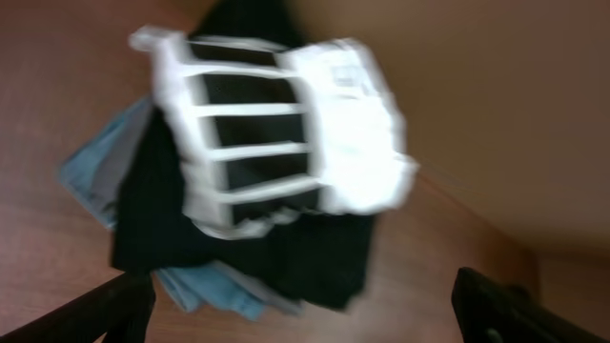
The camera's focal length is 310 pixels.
The black garment at (308, 258) lies roughly 185 mm from the fingertips.
